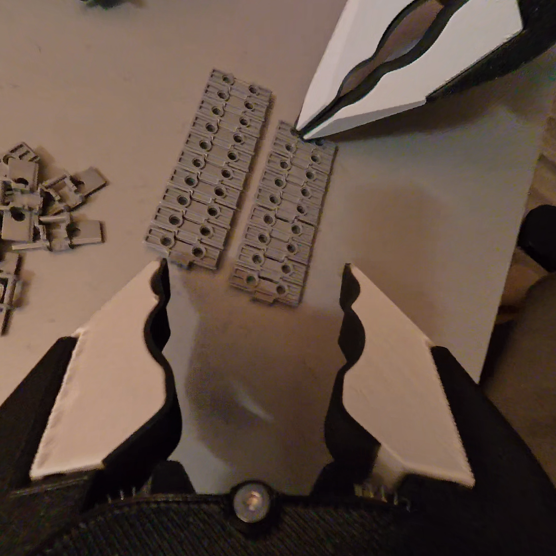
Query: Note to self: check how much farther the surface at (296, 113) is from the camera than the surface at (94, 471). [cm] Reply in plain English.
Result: 15.8 centimeters, approximately.
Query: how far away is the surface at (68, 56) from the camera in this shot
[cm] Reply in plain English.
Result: Estimated at 17.9 centimeters.
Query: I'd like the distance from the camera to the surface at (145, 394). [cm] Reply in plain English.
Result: Depth: 7.1 centimeters.
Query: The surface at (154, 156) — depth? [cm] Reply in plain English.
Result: Its depth is about 17.6 centimeters.
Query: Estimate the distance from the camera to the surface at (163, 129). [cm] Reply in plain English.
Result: 18.3 centimeters, roughly.
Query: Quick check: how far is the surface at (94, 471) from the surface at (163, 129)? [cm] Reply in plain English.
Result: Somewhere around 17.7 centimeters.
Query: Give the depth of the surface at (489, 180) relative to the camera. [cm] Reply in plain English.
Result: Estimated at 24.4 centimeters.
